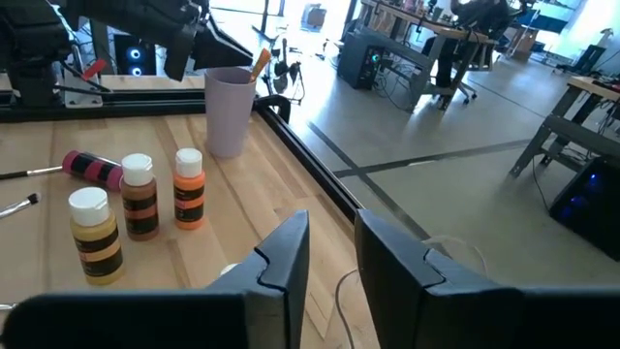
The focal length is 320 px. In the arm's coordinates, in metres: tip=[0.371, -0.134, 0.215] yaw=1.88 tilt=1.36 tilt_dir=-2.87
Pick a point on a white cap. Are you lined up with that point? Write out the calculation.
White cap: pixel (89, 208)
Going straight down, the gripper lands: below the image
Error right in the image ~ -0.172 m
Error up in the image ~ 0.114 m
Image right, in the arm's axes = (cos(yaw), sin(yaw)) = (cos(1.88), sin(1.88)) = (-0.304, 0.953)
Image up, in the arm's axes = (-sin(yaw), cos(yaw)) = (-0.953, -0.304)
Move = error right * image right + error up * image up = -0.172 * (-0.304, 0.953) + 0.114 * (-0.953, -0.304) = (-0.056, -0.199) m
New position = tip + move = (0.371, -0.134) + (-0.056, -0.199) = (0.315, -0.333) m
Distance to move = sqrt((-0.056)**2 + (-0.199)**2) = 0.207 m
Lined up (within 0.02 m)? 0.207 >= 0.02, so no
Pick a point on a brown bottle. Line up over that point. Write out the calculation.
Brown bottle: pixel (139, 184)
Going straight down, the gripper lands: below the image
Error right in the image ~ -0.160 m
Error up in the image ~ 0.173 m
Image right, in the arm's axes = (cos(yaw), sin(yaw)) = (cos(1.88), sin(1.88)) = (-0.304, 0.953)
Image up, in the arm's axes = (-sin(yaw), cos(yaw)) = (-0.953, -0.304)
Move = error right * image right + error up * image up = -0.160 * (-0.304, 0.953) + 0.173 * (-0.953, -0.304) = (-0.116, -0.205) m
New position = tip + move = (0.371, -0.134) + (-0.116, -0.205) = (0.255, -0.339) m
Distance to move = sqrt((-0.116)**2 + (-0.205)**2) = 0.236 m
Lined up to begin with (within 0.02 m)? 0.236 >= 0.02, so no
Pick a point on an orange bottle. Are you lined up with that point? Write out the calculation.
Orange bottle: pixel (190, 174)
Going straight down, the gripper lands: below the image
Error right in the image ~ -0.118 m
Error up in the image ~ 0.200 m
Image right, in the arm's axes = (cos(yaw), sin(yaw)) = (cos(1.88), sin(1.88)) = (-0.304, 0.953)
Image up, in the arm's axes = (-sin(yaw), cos(yaw)) = (-0.953, -0.304)
Move = error right * image right + error up * image up = -0.118 * (-0.304, 0.953) + 0.200 * (-0.953, -0.304) = (-0.155, -0.173) m
New position = tip + move = (0.371, -0.134) + (-0.155, -0.173) = (0.216, -0.307) m
Distance to move = sqrt((-0.155)**2 + (-0.173)**2) = 0.232 m
Lined up (within 0.02 m)? 0.232 >= 0.02, so no
